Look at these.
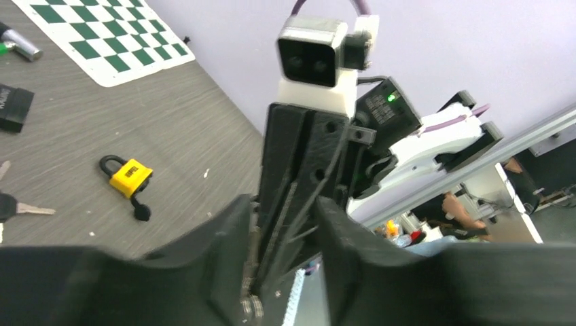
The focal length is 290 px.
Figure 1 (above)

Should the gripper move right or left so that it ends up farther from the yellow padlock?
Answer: right
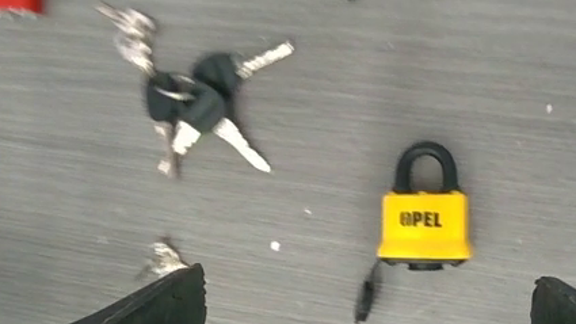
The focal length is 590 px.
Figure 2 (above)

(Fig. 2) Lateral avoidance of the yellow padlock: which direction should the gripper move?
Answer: left
